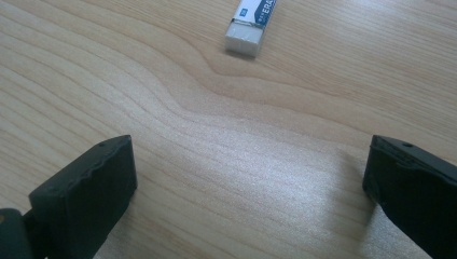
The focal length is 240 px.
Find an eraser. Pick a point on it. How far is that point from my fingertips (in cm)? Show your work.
Where the fingertips would meet: at (246, 142), depth ≈ 11.2 cm
Eraser: at (245, 33), depth ≈ 11.5 cm
Ahead = object depth − fingertip depth = 11.5 − 11.2 = 0.3 cm
Right of the fingertips ≈ 0.0 cm
Down from the fingertips ≈ -5.3 cm
Straight-line distance = √(ahead² + right² + down²) = √(0.3² + 0.0² + (-5.3)²) = 5.3 cm
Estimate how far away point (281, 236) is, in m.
0.089
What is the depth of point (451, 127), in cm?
10.7
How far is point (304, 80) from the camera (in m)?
0.117
